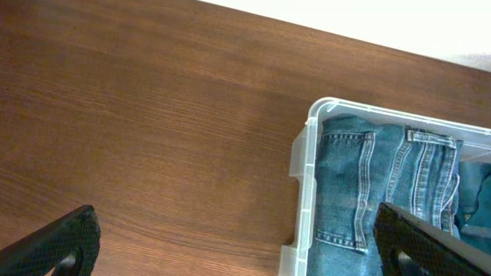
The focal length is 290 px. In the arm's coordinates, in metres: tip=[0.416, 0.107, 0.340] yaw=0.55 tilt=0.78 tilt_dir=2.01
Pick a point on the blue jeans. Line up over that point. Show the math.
Blue jeans: pixel (384, 162)
Going straight down, the gripper lands at: (212, 213)
Offset right in the picture: about 0.209 m
Offset up in the picture: about 0.062 m
Picture right, in the arm's axes = (cos(yaw), sin(yaw)) = (cos(0.55), sin(0.55)) = (0.853, 0.523)
Picture up, in the arm's axes = (-sin(yaw), cos(yaw)) = (-0.523, 0.853)
Move = offset right * picture right + offset up * picture up = 0.209 * (0.853, 0.523) + 0.062 * (-0.523, 0.853) = (0.146, 0.162) m
Target = tip + move = (0.416, 0.107) + (0.146, 0.162) = (0.562, 0.269) m
Distance to move = sqrt(0.146^2 + 0.162^2) = 0.218 m
Lined up before the move (within 0.02 m)? 0.218 >= 0.02, so no
